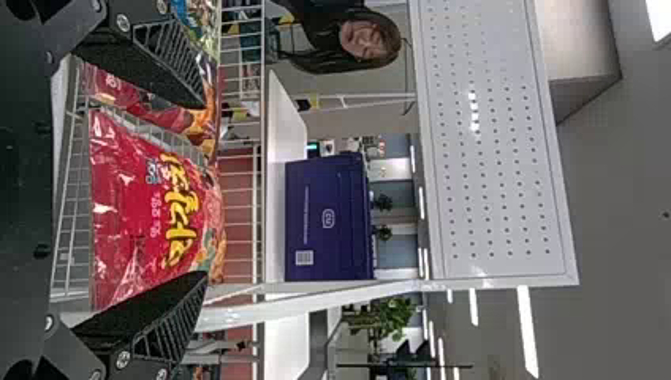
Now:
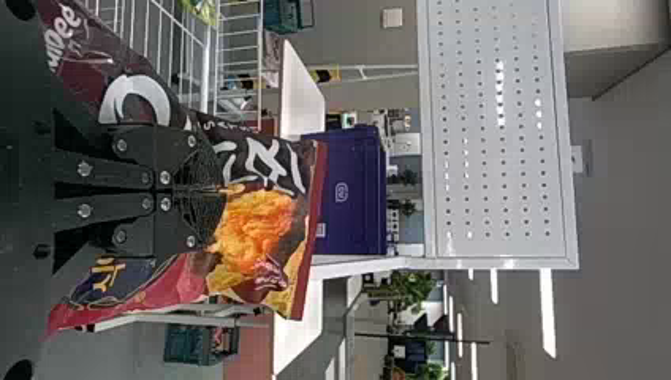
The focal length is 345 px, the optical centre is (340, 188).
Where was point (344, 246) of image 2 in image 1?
[332, 273]
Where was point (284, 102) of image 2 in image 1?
[269, 132]
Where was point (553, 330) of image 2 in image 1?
[534, 349]
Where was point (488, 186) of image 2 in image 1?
[488, 207]
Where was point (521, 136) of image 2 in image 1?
[516, 160]
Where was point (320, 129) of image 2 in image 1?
[303, 156]
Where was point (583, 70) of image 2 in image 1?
hidden
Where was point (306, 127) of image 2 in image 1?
[289, 155]
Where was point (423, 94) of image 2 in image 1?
[422, 121]
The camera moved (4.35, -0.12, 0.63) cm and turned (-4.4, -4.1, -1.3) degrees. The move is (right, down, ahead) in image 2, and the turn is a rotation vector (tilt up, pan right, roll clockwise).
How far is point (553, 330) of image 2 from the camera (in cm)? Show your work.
Match in image 1: (534, 349)
Lens distortion: small
Without the rotation = (534, 349) rotated by (4.4, 4.1, 1.3) degrees = (557, 329)
Shift in x = 557 - 553 = 4 px, too small to triangulate
Depth by eye ≈ 332.7 cm
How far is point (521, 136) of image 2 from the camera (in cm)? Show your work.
Match in image 1: (516, 160)
Lens distortion: small
Without the rotation = (516, 160) rotated by (4.4, 4.1, 1.3) degrees = (551, 136)
Shift in x = 551 - 521 = 30 px
Pixels from centre = 551 - 340 = 211 px
Depth = (focal length × move right - pixels from centre × move ahead) / shift = (345 × 4.35 - 211 × 0.63) / 30 = (1500.75 - 132.93) / 30 = 1367.82 / 30 = 45.6 cm
